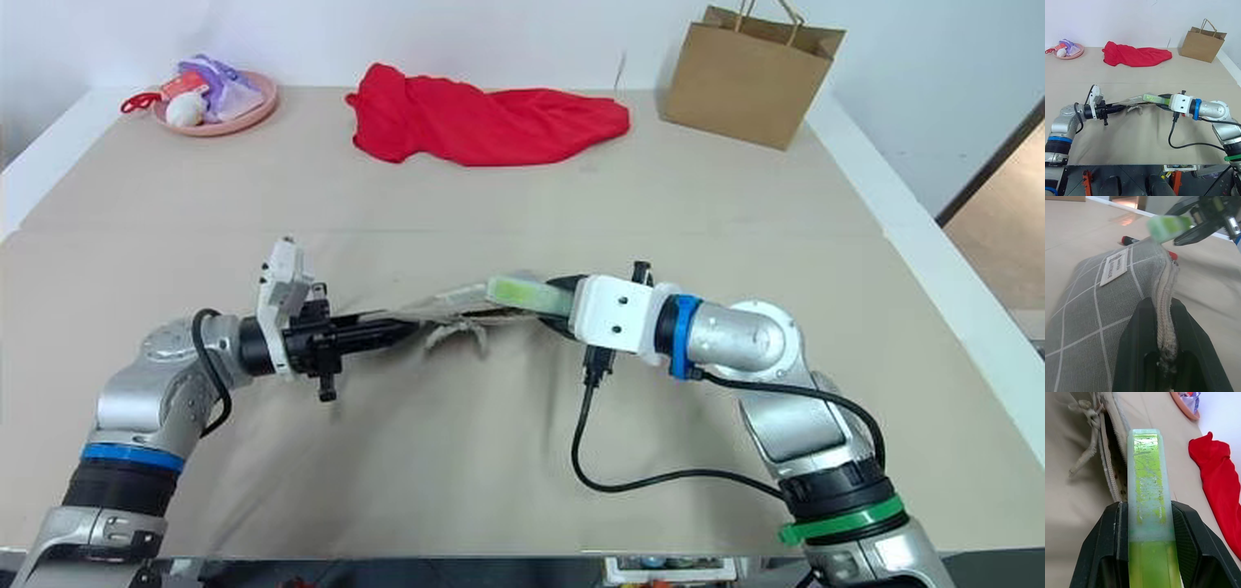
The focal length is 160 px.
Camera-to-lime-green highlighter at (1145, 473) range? 96 millimetres
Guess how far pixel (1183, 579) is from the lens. 73 millimetres
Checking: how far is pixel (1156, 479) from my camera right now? 95 millimetres
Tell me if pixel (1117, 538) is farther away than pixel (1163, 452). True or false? false
